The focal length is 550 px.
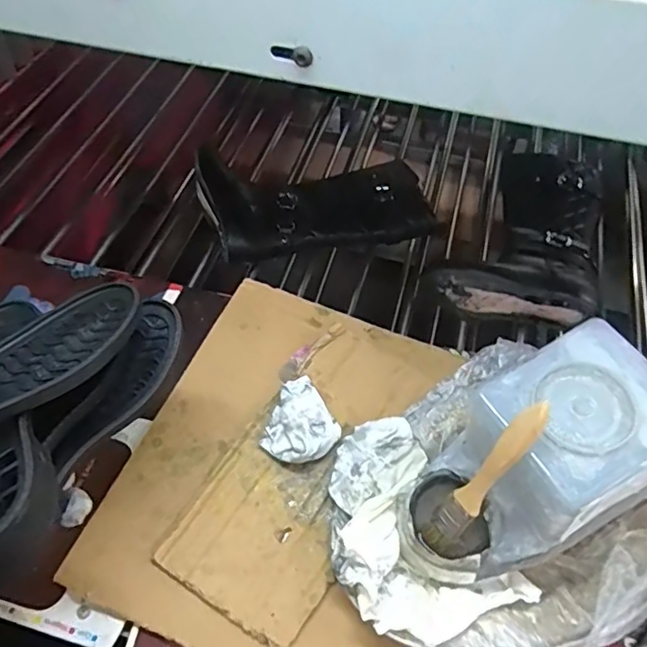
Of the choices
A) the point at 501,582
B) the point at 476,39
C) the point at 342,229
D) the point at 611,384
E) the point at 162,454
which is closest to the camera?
the point at 476,39

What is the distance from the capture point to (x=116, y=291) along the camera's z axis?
0.37m

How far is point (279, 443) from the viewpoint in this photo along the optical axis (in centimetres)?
45.2

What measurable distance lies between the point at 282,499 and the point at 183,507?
0.260ft

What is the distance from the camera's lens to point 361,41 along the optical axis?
0.34 m

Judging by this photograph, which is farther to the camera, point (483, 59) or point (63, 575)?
point (63, 575)

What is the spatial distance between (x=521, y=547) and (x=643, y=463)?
0.11 metres

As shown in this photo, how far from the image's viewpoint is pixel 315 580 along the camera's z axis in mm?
412

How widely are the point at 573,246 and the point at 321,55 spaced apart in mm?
422

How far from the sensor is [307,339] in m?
0.54

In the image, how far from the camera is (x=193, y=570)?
16.16 inches

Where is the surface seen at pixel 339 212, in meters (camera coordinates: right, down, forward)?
(0.020, -0.139, 0.689)

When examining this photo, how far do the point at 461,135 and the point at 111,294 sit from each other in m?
1.05

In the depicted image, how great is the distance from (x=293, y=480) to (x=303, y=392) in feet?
0.25

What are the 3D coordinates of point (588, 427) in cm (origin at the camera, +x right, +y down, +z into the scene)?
(16.7, 6.6, 34.7)

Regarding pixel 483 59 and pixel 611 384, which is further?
pixel 611 384

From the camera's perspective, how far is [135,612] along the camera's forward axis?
0.40 metres

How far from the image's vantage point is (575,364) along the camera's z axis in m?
0.37

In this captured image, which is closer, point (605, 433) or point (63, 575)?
point (605, 433)

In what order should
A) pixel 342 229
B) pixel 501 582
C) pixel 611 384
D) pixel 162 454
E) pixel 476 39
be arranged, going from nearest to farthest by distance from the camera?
pixel 476 39 → pixel 611 384 → pixel 501 582 → pixel 162 454 → pixel 342 229

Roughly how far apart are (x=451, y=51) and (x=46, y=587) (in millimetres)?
466

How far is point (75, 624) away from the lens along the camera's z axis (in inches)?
15.87

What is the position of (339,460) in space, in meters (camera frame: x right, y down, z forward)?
(0.013, 0.112, 0.448)
